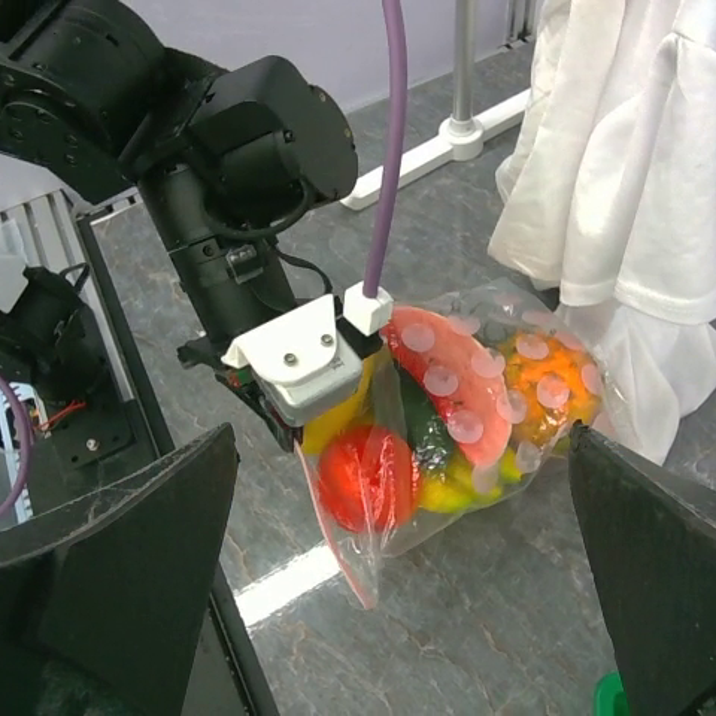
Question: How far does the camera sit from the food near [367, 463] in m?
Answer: Approx. 0.419 meters

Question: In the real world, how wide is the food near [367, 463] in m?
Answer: Approx. 0.074 meters

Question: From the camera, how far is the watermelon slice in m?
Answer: Approx. 0.449 meters

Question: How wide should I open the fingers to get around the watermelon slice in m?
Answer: Approx. 0.061 meters

